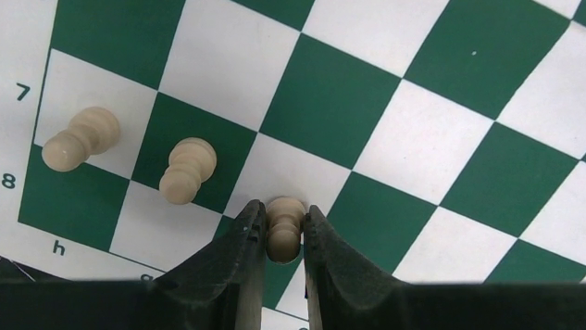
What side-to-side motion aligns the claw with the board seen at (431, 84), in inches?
Right by 2.0 in

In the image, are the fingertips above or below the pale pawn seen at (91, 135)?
Below

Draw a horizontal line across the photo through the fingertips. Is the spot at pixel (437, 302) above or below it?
Below

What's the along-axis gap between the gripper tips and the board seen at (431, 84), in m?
About 0.024 m

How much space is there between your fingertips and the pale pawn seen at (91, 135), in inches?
About 2.8 in

